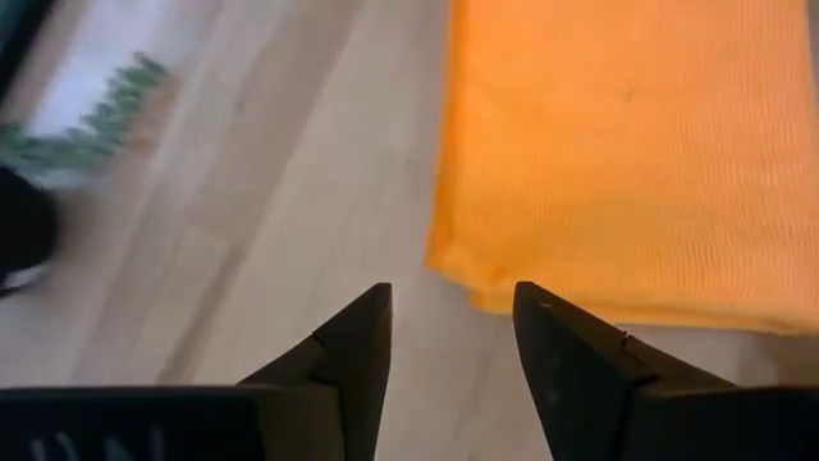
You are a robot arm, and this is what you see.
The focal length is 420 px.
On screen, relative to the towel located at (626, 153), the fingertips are lower.
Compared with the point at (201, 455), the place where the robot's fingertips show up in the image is higher.
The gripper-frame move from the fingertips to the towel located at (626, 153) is 3.5 inches to the right, 1.0 inches up and 3.9 inches forward.
